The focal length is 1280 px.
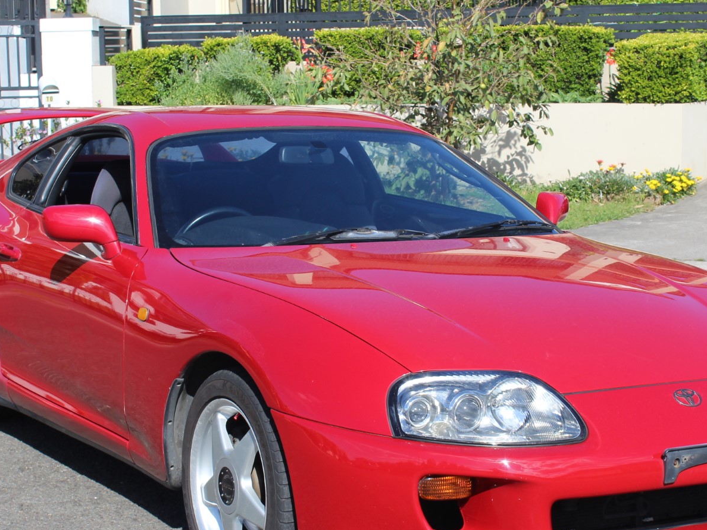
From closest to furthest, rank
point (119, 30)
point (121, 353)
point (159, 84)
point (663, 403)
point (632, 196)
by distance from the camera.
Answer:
point (663, 403)
point (121, 353)
point (632, 196)
point (159, 84)
point (119, 30)

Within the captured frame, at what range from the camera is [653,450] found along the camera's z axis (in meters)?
3.35

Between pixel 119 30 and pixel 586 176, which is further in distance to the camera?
pixel 119 30

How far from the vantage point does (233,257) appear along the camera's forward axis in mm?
4328

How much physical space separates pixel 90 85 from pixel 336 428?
16.6 meters

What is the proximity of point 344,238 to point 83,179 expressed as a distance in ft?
5.09

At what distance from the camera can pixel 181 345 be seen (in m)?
4.02

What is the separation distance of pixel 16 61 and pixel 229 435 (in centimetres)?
1893

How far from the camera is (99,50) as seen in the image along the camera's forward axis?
19.5 meters

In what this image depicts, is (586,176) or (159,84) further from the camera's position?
(159,84)

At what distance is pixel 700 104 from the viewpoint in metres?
13.8

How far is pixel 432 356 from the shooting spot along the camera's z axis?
3.45 meters

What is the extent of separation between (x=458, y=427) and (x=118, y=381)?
5.04ft

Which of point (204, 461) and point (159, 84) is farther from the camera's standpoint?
point (159, 84)

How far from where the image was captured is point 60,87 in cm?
1922

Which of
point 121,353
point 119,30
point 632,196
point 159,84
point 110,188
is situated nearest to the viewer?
point 121,353

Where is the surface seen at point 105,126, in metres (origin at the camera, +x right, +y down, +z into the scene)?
(-1.00, -0.56, 5.20)

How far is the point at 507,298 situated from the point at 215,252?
1083mm

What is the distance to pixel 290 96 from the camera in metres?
15.4

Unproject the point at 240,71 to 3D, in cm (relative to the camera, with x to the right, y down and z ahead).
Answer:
(-139, -237, 1573)

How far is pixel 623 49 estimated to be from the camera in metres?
13.9

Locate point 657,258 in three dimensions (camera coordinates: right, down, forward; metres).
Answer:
(1.14, -0.02, 4.79)

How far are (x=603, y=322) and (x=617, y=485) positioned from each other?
61 centimetres
